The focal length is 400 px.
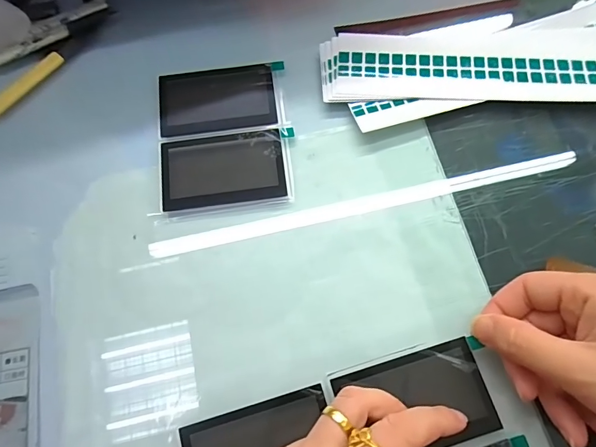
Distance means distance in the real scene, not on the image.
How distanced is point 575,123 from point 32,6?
1.403ft

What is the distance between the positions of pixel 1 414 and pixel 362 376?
0.215 m

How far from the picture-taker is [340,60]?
0.994 feet

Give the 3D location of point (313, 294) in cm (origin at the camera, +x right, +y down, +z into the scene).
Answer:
(1.0, 4.5, 25.3)

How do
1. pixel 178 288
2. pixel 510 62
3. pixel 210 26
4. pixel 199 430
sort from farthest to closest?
pixel 210 26 > pixel 510 62 > pixel 178 288 > pixel 199 430

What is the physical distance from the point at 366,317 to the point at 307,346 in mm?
41

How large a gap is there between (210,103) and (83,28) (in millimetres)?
131

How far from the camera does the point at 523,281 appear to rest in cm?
22.2

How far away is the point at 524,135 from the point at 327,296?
179 mm

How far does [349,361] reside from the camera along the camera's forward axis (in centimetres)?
23.9

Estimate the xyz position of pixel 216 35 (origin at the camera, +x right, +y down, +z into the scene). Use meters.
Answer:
(-0.068, -0.155, 0.330)

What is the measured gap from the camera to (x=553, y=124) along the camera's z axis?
281mm

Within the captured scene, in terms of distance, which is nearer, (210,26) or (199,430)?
(199,430)

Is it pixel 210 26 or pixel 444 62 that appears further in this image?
pixel 210 26

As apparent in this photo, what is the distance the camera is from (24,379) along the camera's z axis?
9.49 inches

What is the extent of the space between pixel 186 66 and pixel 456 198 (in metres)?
0.227

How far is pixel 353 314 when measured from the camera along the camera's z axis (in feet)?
0.820

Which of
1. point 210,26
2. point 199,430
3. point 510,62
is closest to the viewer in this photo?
point 199,430

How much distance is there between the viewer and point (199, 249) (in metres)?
0.265

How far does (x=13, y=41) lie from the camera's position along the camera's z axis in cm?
30.9

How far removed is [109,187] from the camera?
0.922ft

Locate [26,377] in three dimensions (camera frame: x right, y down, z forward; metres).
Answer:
(-0.165, 0.093, 0.241)

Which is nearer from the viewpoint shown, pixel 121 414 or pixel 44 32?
pixel 121 414
